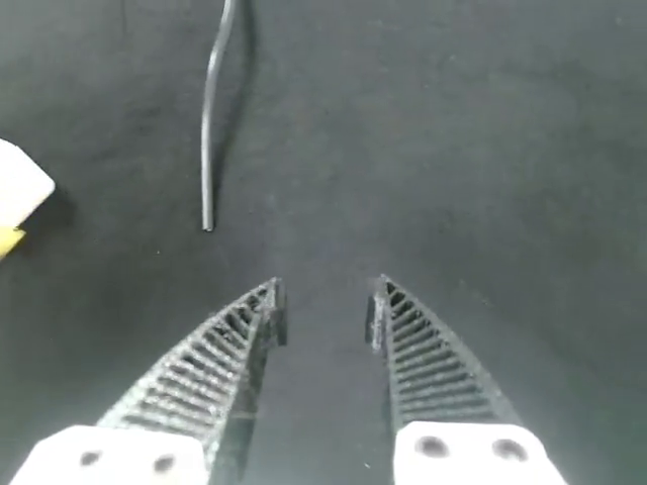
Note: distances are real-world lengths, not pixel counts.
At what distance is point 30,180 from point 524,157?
0.734 feet

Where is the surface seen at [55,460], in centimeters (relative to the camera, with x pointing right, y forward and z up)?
(-4.1, 7.2, -3.5)

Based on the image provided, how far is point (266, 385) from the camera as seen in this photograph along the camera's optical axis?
0.673 ft

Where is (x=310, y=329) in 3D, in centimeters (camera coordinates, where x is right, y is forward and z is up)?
(-0.3, 20.8, -4.3)

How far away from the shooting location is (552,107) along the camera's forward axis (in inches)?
8.72

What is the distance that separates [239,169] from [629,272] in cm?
18.9

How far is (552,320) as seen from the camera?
213mm

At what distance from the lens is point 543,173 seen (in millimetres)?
219

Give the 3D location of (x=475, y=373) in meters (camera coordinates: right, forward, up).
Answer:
(0.032, 0.093, -0.028)

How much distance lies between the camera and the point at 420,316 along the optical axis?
11.2cm

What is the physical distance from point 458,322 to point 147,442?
164 mm

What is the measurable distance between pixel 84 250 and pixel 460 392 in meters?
0.178

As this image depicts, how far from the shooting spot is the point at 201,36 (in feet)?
0.713

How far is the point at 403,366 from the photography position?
95 mm

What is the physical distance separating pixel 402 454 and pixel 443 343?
0.034m

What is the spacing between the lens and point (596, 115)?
222 mm

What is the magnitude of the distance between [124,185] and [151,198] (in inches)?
0.53

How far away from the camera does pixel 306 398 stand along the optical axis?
0.206 meters
